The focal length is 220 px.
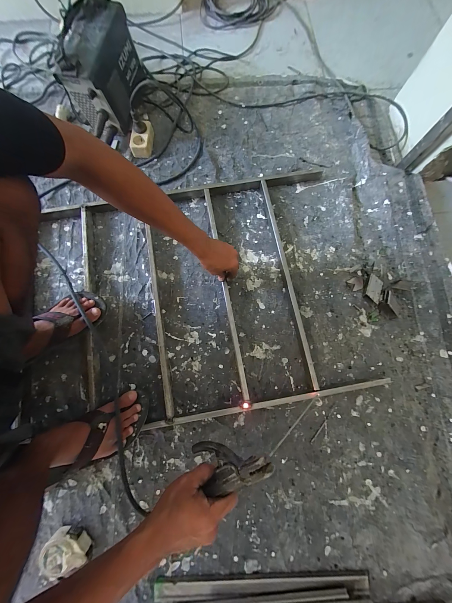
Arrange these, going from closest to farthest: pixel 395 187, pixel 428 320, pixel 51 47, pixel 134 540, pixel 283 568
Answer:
pixel 134 540, pixel 283 568, pixel 428 320, pixel 395 187, pixel 51 47

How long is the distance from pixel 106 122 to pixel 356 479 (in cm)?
118.9

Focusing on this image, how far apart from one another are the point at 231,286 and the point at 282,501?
53.0 cm

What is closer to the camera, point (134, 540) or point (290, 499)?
point (134, 540)

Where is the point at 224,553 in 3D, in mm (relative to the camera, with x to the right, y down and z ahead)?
(-3, 560, 486)

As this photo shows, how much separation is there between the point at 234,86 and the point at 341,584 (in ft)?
4.610

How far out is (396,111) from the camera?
28.92 inches

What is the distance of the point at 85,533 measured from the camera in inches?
18.99

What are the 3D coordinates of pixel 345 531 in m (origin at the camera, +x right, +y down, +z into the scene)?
(0.271, 0.518, 0.493)

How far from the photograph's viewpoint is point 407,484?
20.19 inches

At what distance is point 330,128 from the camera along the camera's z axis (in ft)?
2.419

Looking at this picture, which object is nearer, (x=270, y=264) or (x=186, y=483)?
(x=186, y=483)

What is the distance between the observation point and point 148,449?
1.736ft

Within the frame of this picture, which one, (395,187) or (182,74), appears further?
(182,74)

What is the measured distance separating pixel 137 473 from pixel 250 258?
2.013 ft

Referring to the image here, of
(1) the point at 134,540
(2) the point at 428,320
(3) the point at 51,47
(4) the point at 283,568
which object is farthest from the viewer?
(3) the point at 51,47

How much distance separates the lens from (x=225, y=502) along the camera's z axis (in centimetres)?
30.4

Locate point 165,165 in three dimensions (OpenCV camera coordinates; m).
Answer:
(-0.196, -0.442, 0.710)

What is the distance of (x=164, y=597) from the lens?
1.502 feet

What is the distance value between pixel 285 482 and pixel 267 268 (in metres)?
0.534

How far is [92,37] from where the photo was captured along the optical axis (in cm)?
57.9

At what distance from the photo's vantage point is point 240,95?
0.770 meters

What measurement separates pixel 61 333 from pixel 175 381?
30.3cm
